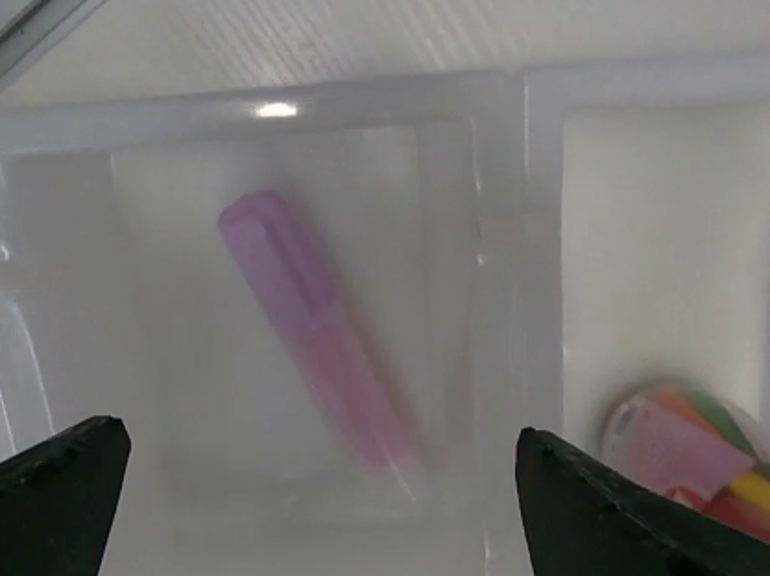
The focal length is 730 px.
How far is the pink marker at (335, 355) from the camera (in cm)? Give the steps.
True size ≈ 12.4 cm
Edges: (244, 198), (420, 502)
Size in pixels = sqrt((420 - 244)^2 + (502 - 198)^2) = 351 px
Distance from the camera = focal length * true size / size in pixels = 730 * 12.4 / 351 = 25.8 cm
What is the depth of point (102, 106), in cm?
15.4
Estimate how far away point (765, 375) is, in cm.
25.8
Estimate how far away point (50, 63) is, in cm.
22.3
